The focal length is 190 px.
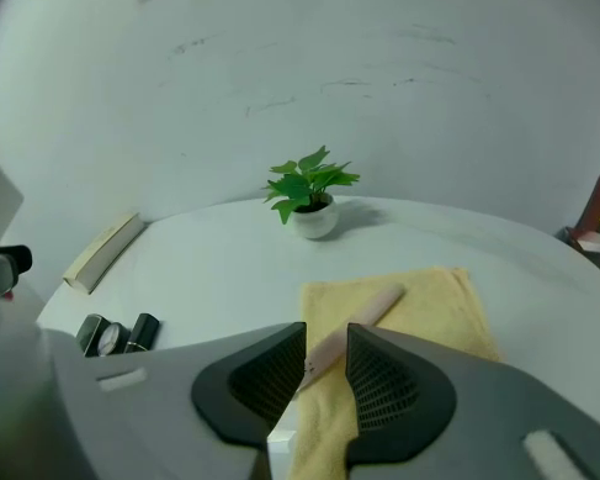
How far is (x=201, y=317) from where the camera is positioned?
183mm

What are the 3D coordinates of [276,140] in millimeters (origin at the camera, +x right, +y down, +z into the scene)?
(-47, -184, 322)

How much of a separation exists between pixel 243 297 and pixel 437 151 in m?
0.443

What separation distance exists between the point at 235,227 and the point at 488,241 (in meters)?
0.365

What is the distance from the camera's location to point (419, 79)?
0.745 feet

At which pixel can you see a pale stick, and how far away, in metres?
(360, 316), 0.133 metres

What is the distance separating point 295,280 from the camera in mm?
193

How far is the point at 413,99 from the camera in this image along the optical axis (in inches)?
9.89

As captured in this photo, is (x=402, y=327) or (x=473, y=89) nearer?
(x=402, y=327)

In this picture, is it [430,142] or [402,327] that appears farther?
[430,142]

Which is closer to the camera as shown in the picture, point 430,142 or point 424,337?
point 424,337

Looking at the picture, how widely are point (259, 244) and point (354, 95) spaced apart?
29.5cm

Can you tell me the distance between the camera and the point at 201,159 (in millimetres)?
348

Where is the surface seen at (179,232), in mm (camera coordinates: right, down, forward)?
(-245, -14, 353)

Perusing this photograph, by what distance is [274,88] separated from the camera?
0.267 meters

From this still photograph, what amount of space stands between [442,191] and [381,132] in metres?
0.221

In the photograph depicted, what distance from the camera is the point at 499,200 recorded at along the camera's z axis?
1.146 feet

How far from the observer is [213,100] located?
0.279 m
